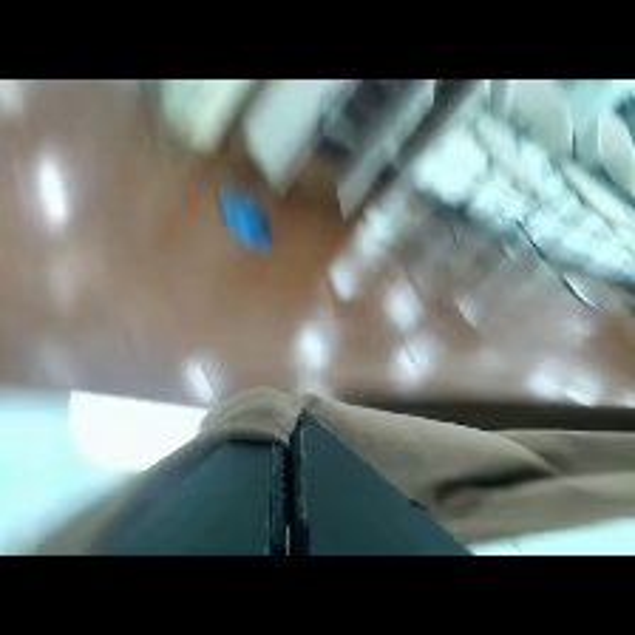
Input: How far does the camera sit from the spot at (69, 435)?
Output: 776 mm
